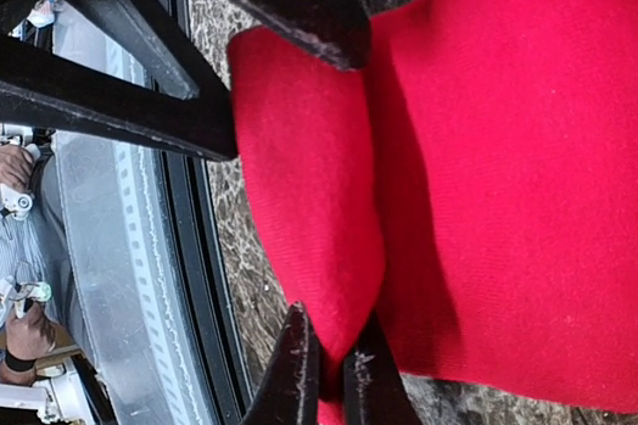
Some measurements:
The lateral correction needed for the red fabric @ 511,186 is to the right.
